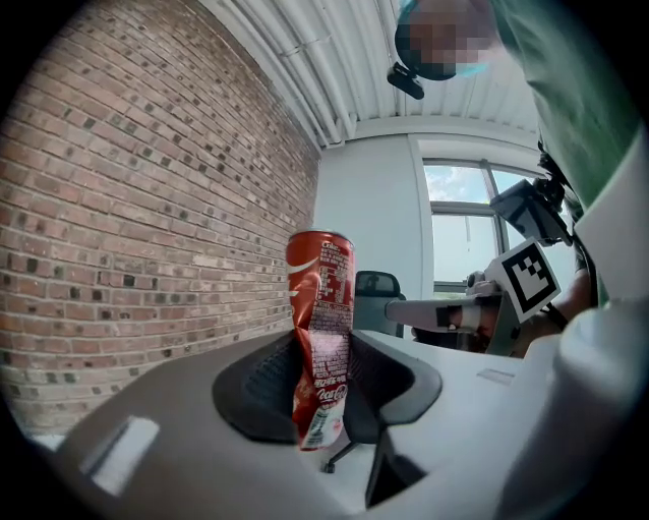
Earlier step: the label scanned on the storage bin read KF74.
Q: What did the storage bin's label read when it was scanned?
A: It read KF74.
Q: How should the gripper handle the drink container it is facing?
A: Grip it gently around the middle and keep it upright, since its thin metal wall is already crumpled.
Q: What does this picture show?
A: A fisheye view shows a crumpled red Coca-Cola can between dark gripper fingers, with a brick wall, a window, an office chair and a person holding a device with a black-and-white marker in the room.
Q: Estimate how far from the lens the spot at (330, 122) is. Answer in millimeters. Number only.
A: 1126
